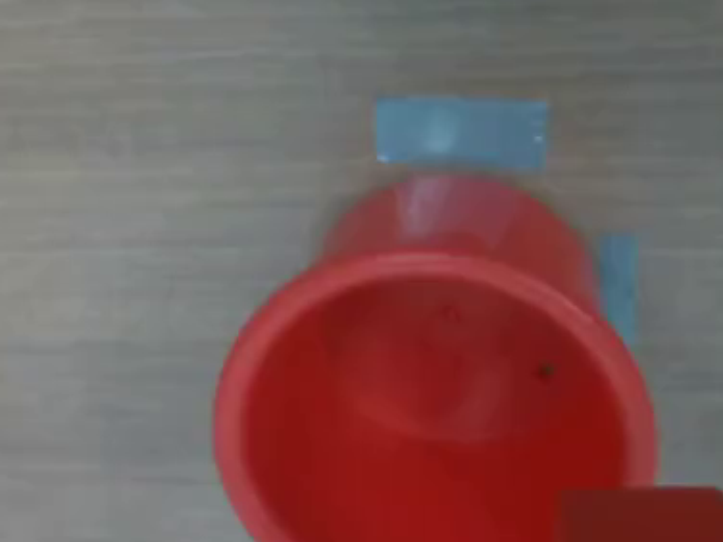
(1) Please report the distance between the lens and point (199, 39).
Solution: 29.9 cm
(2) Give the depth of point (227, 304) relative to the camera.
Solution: 32.9 cm
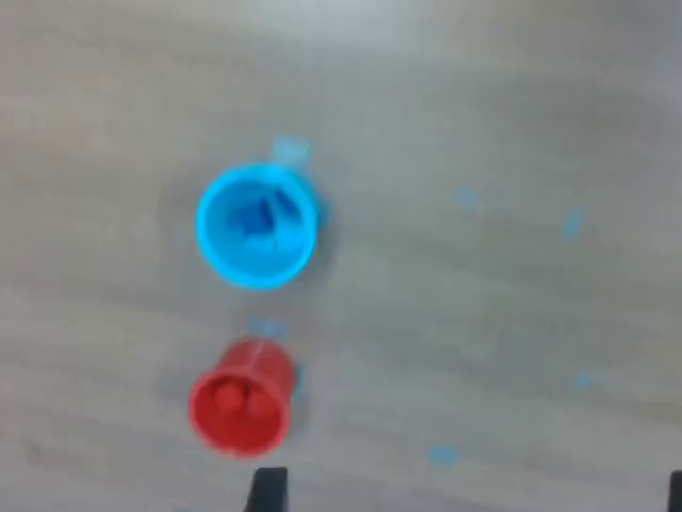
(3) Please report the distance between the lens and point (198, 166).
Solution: 59.3 cm
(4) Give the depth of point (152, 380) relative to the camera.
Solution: 68.4 cm
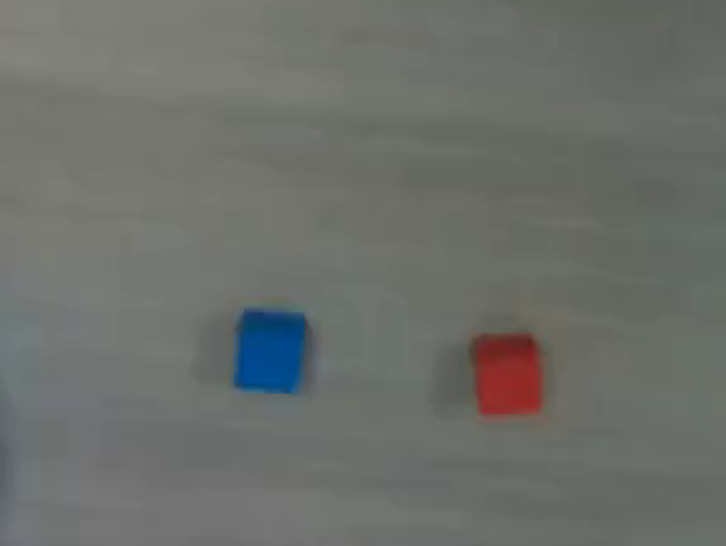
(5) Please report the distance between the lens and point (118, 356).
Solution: 64.2 cm
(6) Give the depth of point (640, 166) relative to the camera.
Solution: 61.1 cm
